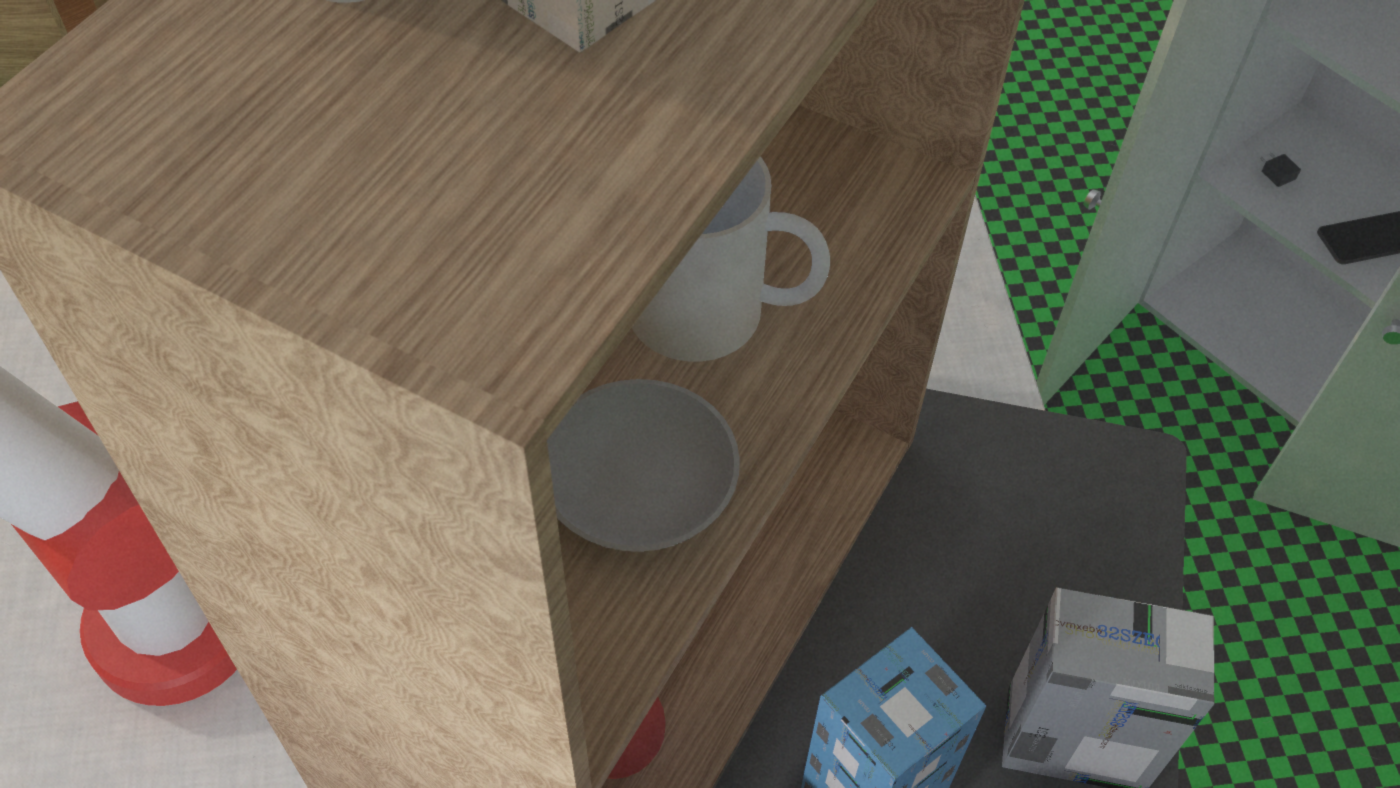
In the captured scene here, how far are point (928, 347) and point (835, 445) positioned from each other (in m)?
0.142

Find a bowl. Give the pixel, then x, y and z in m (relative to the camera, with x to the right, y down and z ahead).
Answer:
(641, 465), at (-0.032, 0.039, 0.777)

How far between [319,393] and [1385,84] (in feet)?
5.663

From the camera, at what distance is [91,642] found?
1.031 m

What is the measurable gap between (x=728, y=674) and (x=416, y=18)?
2.116 feet

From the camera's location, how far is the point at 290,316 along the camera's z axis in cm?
43.8

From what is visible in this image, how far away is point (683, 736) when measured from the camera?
1.021 m

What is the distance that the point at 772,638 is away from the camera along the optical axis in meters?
1.067

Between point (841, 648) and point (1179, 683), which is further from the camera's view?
point (841, 648)

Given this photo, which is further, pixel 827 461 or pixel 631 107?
pixel 827 461

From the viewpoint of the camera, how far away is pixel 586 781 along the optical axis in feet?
2.142

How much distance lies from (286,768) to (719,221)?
51.3 centimetres

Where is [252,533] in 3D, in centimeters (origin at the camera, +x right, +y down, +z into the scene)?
(-19.1, 6.0, 60.6)

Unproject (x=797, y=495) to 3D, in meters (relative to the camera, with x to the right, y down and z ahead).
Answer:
(0.078, 0.082, 1.140)

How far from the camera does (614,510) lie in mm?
760

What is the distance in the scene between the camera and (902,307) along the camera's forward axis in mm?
1047

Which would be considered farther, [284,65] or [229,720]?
[229,720]

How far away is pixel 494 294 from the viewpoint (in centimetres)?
44.5
